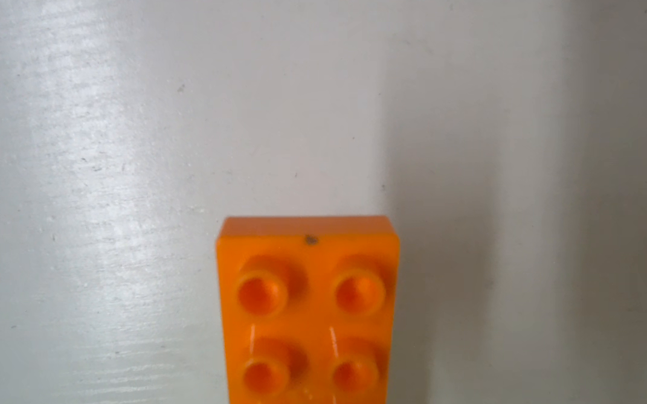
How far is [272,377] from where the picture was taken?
79mm

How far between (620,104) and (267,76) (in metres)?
0.127

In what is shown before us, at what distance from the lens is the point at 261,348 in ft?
0.251

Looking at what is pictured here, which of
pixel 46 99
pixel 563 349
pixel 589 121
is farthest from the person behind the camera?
pixel 563 349

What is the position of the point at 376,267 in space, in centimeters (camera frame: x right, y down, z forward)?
(1.0, 1.1, 7.6)

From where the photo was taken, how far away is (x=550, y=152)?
15.8 cm

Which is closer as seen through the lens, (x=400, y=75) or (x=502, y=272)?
(x=400, y=75)

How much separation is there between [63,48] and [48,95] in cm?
1.6

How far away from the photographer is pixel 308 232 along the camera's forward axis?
7.7cm

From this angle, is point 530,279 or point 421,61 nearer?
point 421,61

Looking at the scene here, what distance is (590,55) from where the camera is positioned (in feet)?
0.498

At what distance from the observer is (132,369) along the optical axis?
161 millimetres

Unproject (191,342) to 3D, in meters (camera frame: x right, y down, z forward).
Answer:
(-0.054, 0.054, 0.161)

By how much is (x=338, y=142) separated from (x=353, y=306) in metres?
0.082

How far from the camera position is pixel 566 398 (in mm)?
184

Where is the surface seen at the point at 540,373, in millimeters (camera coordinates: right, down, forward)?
(94, 70, 180)

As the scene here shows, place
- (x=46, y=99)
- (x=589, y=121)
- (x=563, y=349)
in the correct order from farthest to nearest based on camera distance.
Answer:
(x=563, y=349), (x=589, y=121), (x=46, y=99)

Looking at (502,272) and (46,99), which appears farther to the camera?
(502,272)

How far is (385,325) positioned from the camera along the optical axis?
7.9cm

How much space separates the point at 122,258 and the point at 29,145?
0.049 metres

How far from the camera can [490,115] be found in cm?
15.3

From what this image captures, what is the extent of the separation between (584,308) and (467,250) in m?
0.057

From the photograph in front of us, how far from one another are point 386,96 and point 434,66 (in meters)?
0.018
